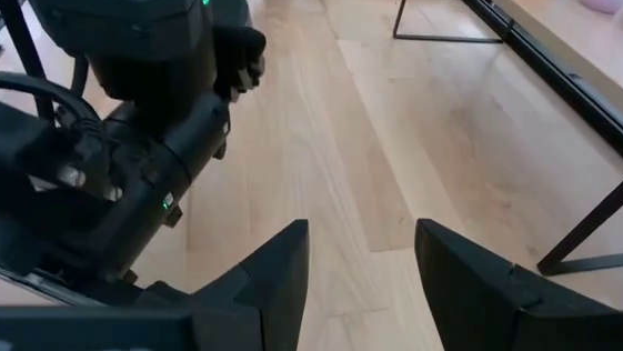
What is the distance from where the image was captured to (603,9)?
31.2 cm

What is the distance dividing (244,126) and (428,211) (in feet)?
0.652

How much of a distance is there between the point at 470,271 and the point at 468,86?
0.465 meters

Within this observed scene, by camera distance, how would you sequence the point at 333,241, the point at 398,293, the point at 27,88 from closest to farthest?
the point at 27,88 → the point at 398,293 → the point at 333,241

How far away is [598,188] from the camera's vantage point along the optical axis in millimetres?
368

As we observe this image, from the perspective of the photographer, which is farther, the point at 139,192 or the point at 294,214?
the point at 294,214

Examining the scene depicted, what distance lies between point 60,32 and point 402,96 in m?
0.368

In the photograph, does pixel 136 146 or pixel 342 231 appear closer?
pixel 136 146

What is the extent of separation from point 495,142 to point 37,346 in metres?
0.438

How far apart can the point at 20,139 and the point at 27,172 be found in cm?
1.0

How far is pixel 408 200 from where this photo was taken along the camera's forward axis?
32.7 centimetres

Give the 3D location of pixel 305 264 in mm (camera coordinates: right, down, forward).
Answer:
(-1, 23, 93)

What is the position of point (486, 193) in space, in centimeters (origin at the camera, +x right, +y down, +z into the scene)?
(17.3, 1.8, 34.4)

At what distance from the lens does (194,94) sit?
0.182 meters

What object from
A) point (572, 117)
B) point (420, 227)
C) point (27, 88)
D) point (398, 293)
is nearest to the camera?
point (420, 227)

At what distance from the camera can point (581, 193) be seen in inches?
14.12

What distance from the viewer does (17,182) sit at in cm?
11.8

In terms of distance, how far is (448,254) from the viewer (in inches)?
3.16

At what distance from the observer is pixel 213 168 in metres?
0.327

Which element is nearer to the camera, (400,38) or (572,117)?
(572,117)

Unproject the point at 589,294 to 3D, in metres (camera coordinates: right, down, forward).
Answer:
(0.225, 0.097, 0.280)

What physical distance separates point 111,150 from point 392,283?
8.13 inches

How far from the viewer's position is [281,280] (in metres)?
0.069
